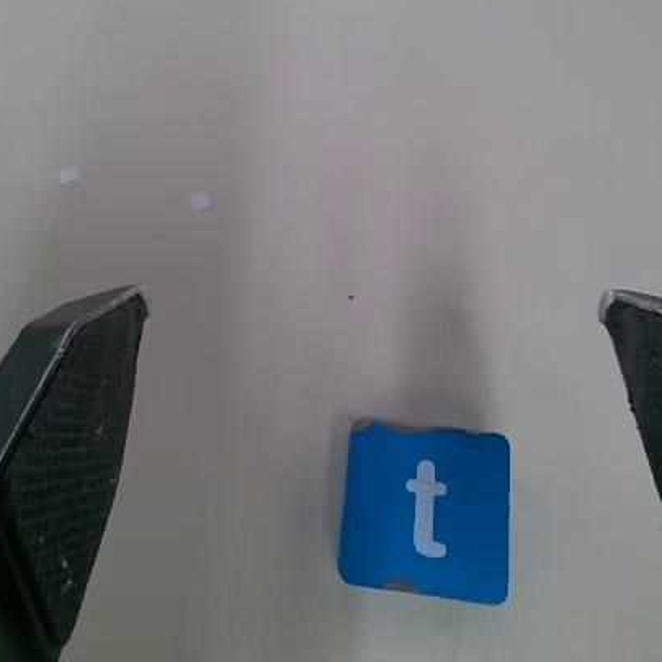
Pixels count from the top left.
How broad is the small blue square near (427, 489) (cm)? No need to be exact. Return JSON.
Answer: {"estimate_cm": 3}
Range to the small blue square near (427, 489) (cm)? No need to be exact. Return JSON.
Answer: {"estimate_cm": 12}
